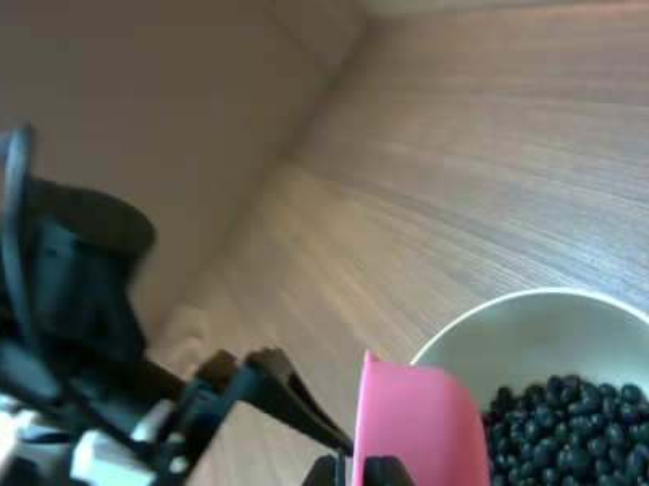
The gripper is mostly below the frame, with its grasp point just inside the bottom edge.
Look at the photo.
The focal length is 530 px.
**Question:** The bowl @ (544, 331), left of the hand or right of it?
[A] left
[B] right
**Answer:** [B] right

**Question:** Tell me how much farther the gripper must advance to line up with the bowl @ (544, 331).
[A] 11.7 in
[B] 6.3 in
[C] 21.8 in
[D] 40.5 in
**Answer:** [B] 6.3 in

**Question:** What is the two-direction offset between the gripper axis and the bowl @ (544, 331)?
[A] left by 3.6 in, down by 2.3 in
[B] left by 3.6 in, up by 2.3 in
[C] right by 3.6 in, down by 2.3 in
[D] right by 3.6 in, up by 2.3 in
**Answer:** [C] right by 3.6 in, down by 2.3 in

